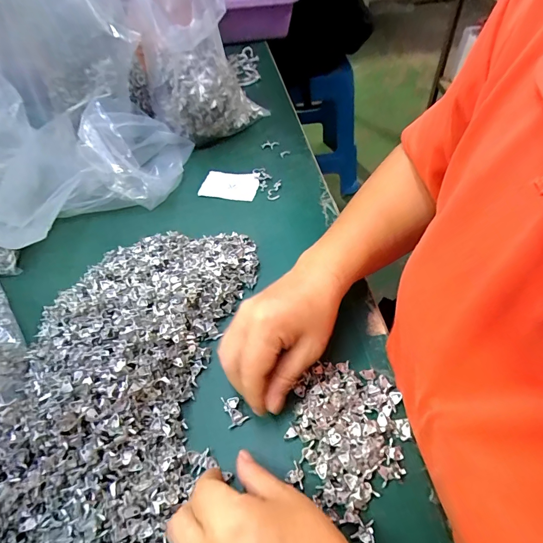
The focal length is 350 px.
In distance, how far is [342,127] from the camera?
1.334 m

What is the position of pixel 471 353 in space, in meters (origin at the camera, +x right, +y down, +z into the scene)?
(0.107, 0.044, 0.188)

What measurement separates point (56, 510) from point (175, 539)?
0.104 metres

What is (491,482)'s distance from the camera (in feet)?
0.550

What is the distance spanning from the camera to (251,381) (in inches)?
10.13

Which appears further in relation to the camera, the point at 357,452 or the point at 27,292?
the point at 27,292

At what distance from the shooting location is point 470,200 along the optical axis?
0.197 m

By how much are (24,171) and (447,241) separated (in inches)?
18.85

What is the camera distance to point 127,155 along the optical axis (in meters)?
0.420

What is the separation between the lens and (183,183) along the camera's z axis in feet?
1.576

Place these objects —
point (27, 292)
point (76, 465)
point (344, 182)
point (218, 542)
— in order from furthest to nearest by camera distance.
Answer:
1. point (344, 182)
2. point (27, 292)
3. point (76, 465)
4. point (218, 542)

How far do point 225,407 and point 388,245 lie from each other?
20.1cm

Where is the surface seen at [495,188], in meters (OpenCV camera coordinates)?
(0.114, -0.042, 0.179)

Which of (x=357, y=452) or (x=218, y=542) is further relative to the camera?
(x=357, y=452)

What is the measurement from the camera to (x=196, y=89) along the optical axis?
0.456m

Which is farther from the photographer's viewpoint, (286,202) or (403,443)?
(286,202)

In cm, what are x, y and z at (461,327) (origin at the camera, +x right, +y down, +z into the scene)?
(10.6, 3.1, 19.7)

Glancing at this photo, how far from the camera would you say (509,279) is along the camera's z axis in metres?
0.171

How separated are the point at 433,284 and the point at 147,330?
230 mm

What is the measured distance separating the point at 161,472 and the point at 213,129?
0.436 metres

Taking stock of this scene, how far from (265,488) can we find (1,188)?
442 millimetres

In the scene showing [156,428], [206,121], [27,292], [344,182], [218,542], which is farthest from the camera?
[344,182]

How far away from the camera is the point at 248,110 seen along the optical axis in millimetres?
548
